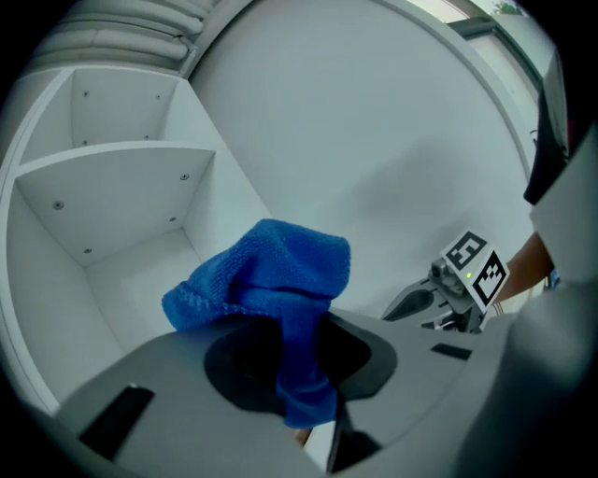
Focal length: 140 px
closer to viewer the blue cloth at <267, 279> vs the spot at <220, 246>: The blue cloth at <267, 279>.
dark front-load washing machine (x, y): Not in this picture.
